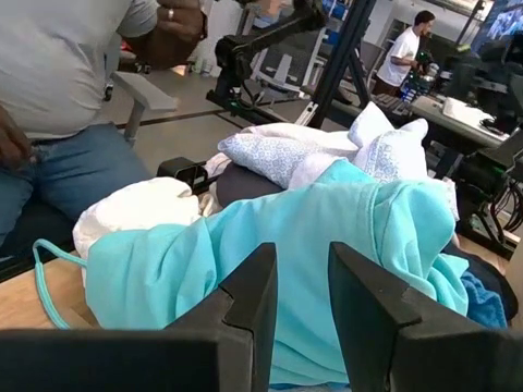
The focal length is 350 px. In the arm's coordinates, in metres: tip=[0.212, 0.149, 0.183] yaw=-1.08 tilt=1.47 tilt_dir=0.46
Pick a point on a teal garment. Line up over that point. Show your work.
Teal garment: at (158, 267)
Where the gripper would land: below the image
Error right in the image ~ -0.053 m
Error up in the image ~ 0.110 m
Image right, in the arm's axes = (cos(yaw), sin(yaw)) = (cos(-1.08), sin(-1.08)) = (0.471, -0.882)
Image up, in the arm's axes = (-sin(yaw), cos(yaw)) = (0.882, 0.471)
Move = error right * image right + error up * image up = -0.053 * (0.471, -0.882) + 0.110 * (0.882, 0.471) = (0.072, 0.099) m
New position = tip + move = (0.212, 0.149) + (0.072, 0.099) = (0.284, 0.248) m
Distance to move = sqrt(0.072**2 + 0.099**2) = 0.122 m
Lined up before the move (within 0.02 m)? 0.122 >= 0.02, so no
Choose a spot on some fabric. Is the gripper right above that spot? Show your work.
Fabric: at (485, 306)
Where the gripper would land: below the image
Error right in the image ~ 0.232 m
Error up in the image ~ 0.152 m
Image right, in the arm's axes = (cos(yaw), sin(yaw)) = (cos(-1.08), sin(-1.08)) = (0.471, -0.882)
Image up, in the arm's axes = (-sin(yaw), cos(yaw)) = (0.882, 0.471)
Move = error right * image right + error up * image up = 0.232 * (0.471, -0.882) + 0.152 * (0.882, 0.471) = (0.243, -0.133) m
New position = tip + move = (0.212, 0.149) + (0.243, -0.133) = (0.455, 0.016) m
Distance to move = sqrt(0.243**2 + (-0.133)**2) = 0.277 m
Lined up (within 0.02 m)? 0.277 >= 0.02, so no
